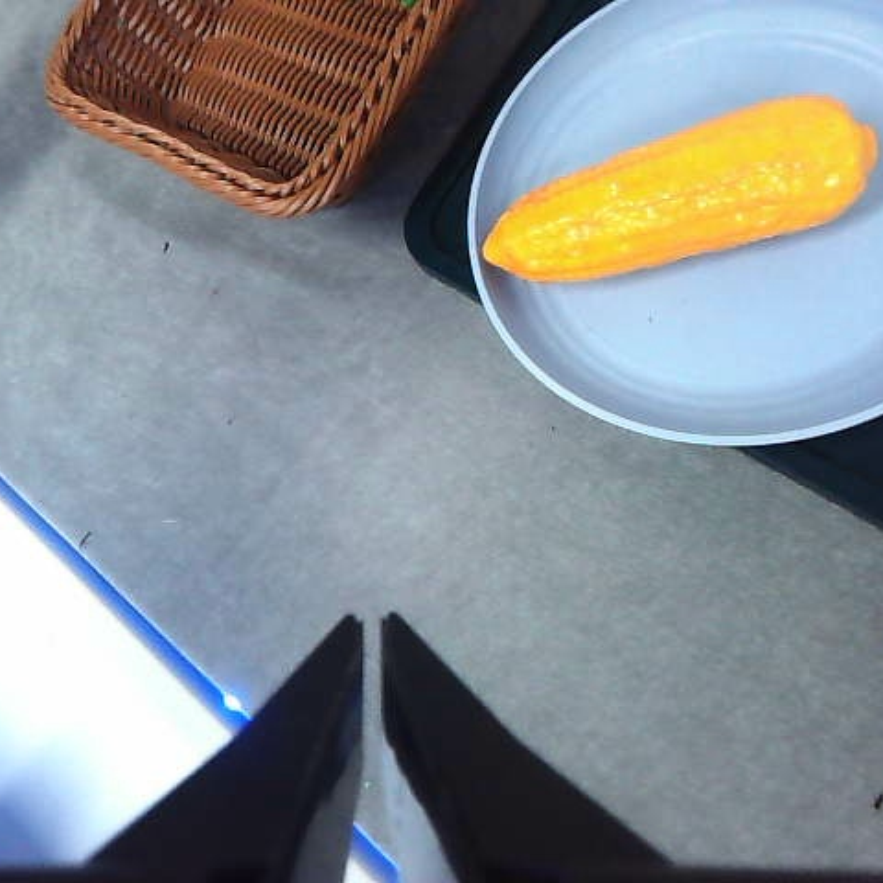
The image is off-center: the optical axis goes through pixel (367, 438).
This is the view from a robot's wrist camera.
Q: pos of the yellow-orange corn relative to cam, x right, y down, z forward, in millimetres
A: (140, -93, 285)
